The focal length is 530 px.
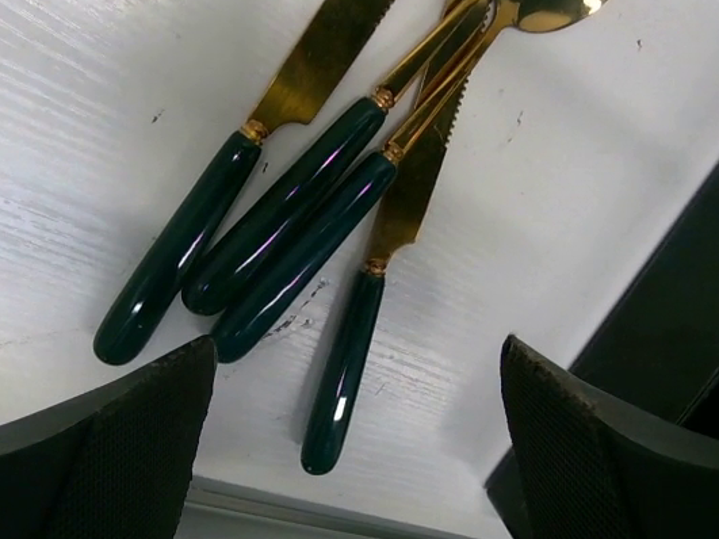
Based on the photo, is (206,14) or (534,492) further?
(206,14)

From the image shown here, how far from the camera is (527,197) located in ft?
0.619

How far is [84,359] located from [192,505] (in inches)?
2.98

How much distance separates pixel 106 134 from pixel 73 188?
1.8 cm

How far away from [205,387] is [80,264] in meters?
0.054

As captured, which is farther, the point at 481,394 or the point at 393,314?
the point at 481,394

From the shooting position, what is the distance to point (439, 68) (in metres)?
0.161

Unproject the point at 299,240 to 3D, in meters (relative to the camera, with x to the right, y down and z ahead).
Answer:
(-0.018, -0.009, 0.162)

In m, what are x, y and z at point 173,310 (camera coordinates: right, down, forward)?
(-0.058, 0.013, 0.169)

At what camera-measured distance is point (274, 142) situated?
0.158 m

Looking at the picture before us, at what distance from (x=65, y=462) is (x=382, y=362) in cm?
13.1

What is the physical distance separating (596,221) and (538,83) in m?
0.060

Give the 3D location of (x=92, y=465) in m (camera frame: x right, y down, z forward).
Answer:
(-0.044, 0.032, 0.087)

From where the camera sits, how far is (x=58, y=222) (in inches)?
5.95

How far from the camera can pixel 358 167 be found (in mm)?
162

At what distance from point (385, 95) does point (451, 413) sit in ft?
0.430

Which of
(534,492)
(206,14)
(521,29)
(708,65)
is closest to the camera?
(534,492)

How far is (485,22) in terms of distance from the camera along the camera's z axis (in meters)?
0.159

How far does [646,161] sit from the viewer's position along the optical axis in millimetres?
197

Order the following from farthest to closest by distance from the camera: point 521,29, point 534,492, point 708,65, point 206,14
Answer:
point 708,65
point 521,29
point 206,14
point 534,492

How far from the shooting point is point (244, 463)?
7.91 inches

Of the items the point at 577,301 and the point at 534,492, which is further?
the point at 577,301

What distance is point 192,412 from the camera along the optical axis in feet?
0.438
